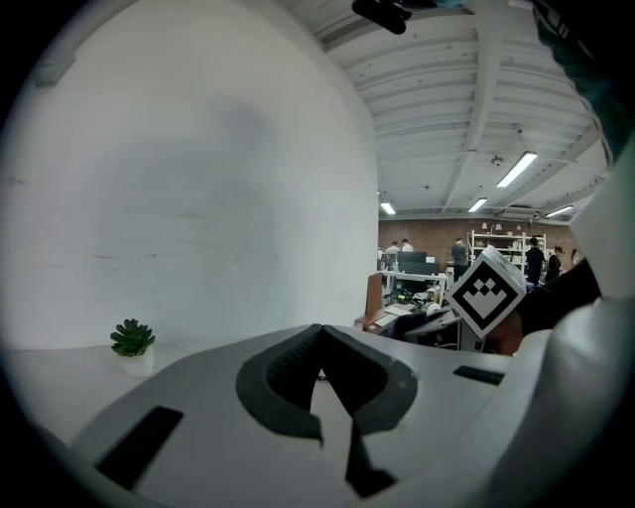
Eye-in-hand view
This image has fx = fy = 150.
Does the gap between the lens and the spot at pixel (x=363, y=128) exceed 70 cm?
Yep
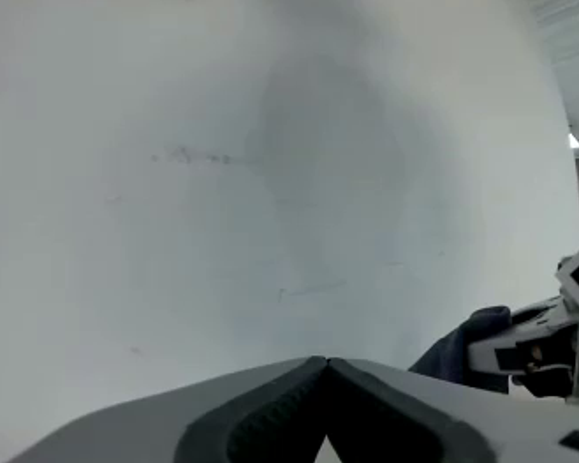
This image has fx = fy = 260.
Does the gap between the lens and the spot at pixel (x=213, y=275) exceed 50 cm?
Nope
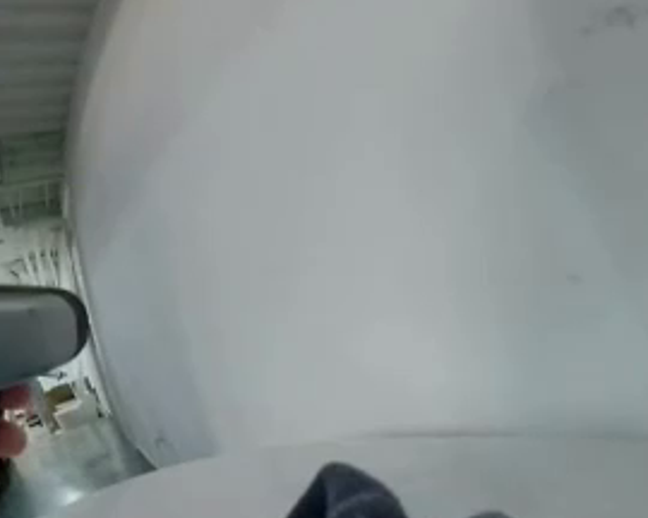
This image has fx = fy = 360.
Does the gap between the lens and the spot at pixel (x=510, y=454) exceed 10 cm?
Yep
